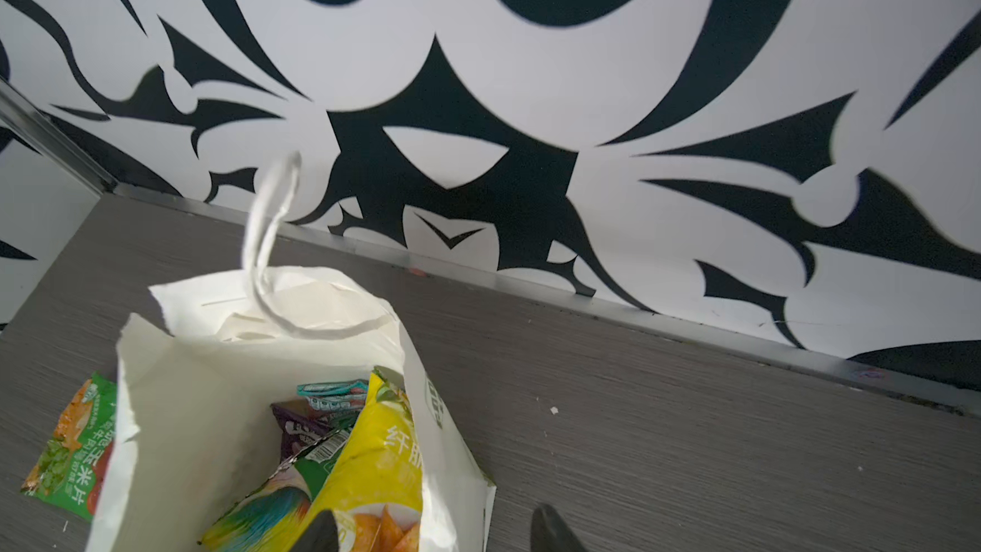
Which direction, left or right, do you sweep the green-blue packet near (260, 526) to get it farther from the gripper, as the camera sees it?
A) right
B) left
B) left
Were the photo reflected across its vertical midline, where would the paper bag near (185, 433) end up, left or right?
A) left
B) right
B) right
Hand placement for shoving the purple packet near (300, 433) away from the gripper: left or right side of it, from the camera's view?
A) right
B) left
A) right
